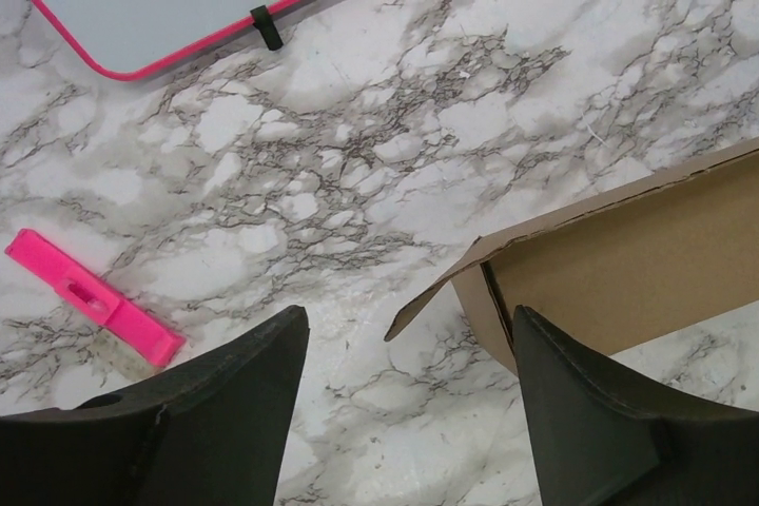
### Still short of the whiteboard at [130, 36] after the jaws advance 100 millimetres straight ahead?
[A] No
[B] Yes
B

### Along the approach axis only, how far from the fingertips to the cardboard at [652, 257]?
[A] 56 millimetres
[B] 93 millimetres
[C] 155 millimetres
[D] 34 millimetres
D

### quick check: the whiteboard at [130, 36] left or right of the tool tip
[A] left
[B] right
A

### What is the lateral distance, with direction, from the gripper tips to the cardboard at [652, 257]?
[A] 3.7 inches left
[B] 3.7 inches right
B

